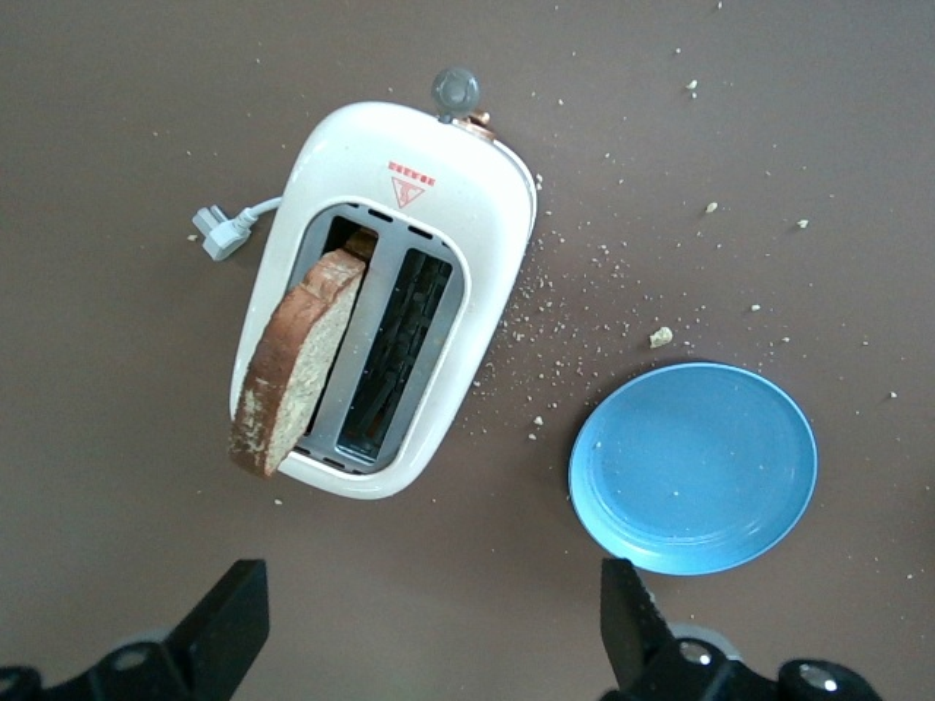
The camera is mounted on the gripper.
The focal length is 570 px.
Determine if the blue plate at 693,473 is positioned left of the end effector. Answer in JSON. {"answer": false}
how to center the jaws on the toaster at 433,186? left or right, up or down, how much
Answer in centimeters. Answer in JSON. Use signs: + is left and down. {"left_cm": 0.9, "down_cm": -13.5}
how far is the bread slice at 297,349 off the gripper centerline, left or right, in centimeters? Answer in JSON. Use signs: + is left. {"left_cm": 6.3}
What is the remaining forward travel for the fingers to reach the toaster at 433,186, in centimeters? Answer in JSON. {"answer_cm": 12.3}
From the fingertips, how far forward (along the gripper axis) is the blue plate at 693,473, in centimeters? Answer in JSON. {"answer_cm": 31.5}
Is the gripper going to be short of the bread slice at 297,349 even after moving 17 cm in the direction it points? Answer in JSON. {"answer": false}
